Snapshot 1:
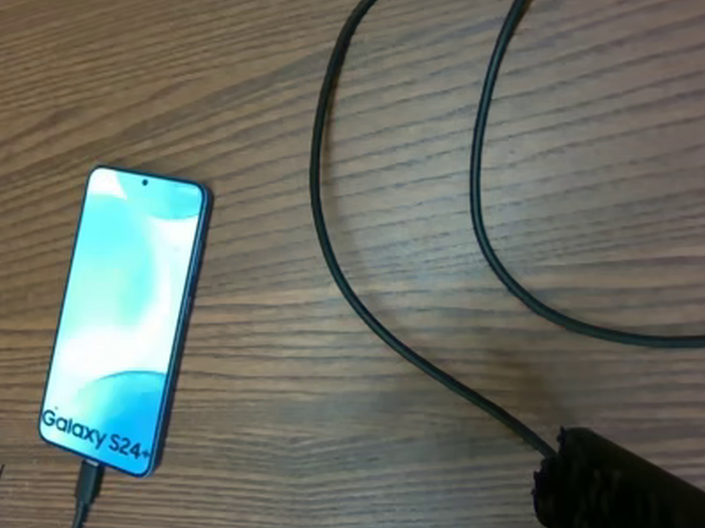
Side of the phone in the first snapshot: left.
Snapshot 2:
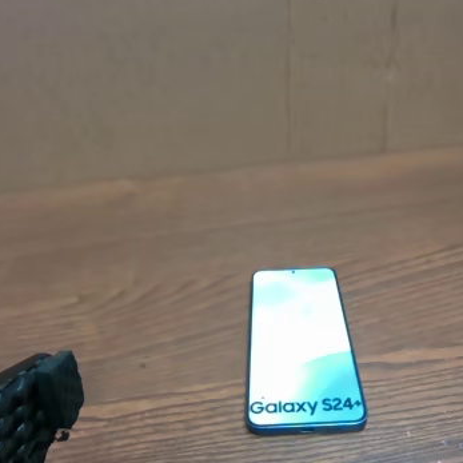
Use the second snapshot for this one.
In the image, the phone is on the right.
